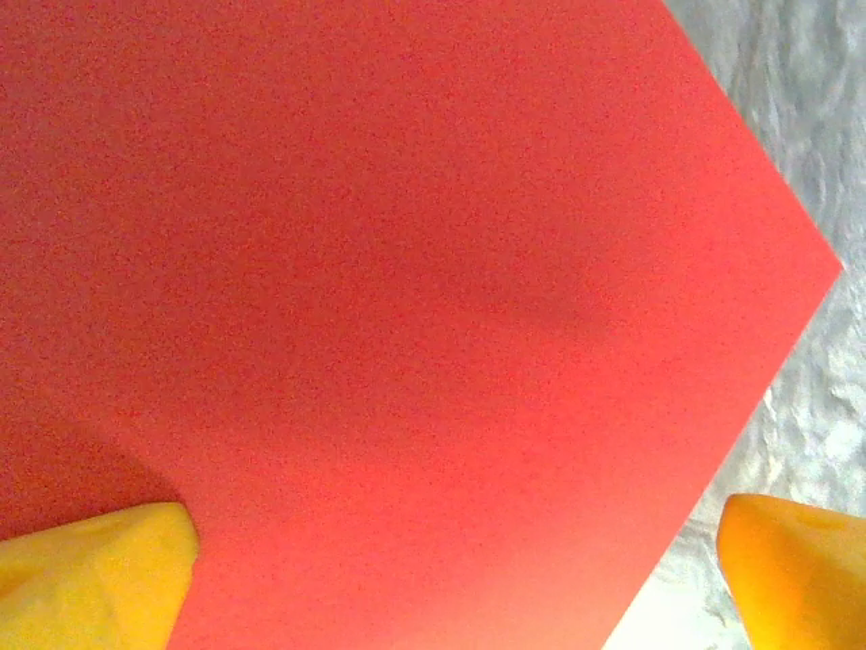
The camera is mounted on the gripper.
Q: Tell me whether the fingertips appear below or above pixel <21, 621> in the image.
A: Above.
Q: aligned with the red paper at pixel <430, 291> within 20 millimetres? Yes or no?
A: No.
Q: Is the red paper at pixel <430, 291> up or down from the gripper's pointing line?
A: Up.
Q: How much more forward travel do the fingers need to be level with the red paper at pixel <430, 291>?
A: Approximately 24 millimetres.
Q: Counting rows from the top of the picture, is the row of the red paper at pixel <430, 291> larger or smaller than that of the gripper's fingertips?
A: Smaller.
